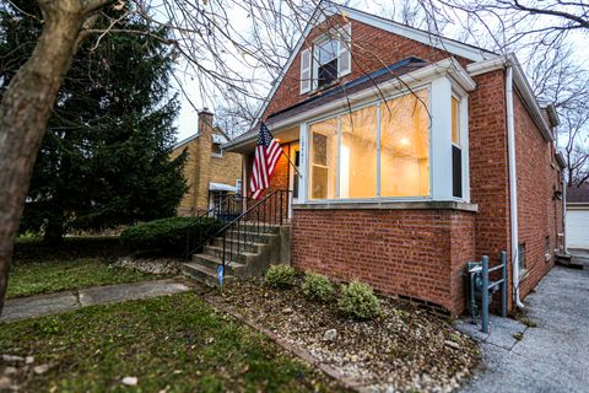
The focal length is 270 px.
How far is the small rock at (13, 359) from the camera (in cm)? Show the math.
Opposite edges: (0, 357), (24, 360)
Real span: about 22.3 cm
Span in pixels = sqrt((24 - 0)^2 + (360 - 357)^2) = 24 px
Distance from the camera = focal length * real span / span in pixels = 270 * 22.3 / 24 = 250.9 cm
